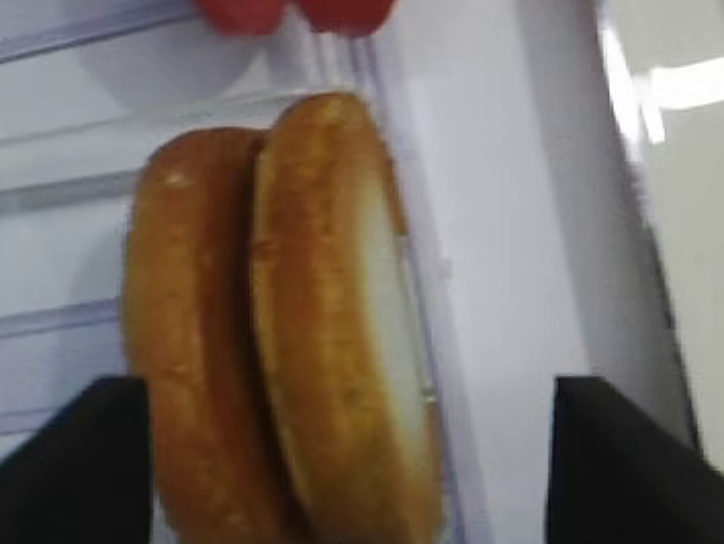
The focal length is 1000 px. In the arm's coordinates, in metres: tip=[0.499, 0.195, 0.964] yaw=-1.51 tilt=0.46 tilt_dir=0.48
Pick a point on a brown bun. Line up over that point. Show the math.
Brown bun: at (332, 305)
Going straight down, the gripper lands at: (419, 382)
Error right in the picture ≈ -0.012 m
Error up in the picture ≈ 0.015 m
Picture right, in the arm's axes = (cos(yaw), sin(yaw)) = (cos(-1.51), sin(-1.51)) = (0.061, -0.998)
Picture up, in the arm's axes = (-sin(yaw), cos(yaw)) = (0.998, 0.061)
Move = error right × picture right + error up × picture up = -0.012 × (0.061, -0.998) + 0.015 × (0.998, 0.061) = (0.014, 0.013) m
Goal = tip + move = (0.499, 0.195) + (0.014, 0.013) = (0.513, 0.208) m
Length of the move = √(0.014² + 0.013²) = 0.019 m
Lined up to begin with (within 0.02 m)? 0.019 < 0.02, so yes
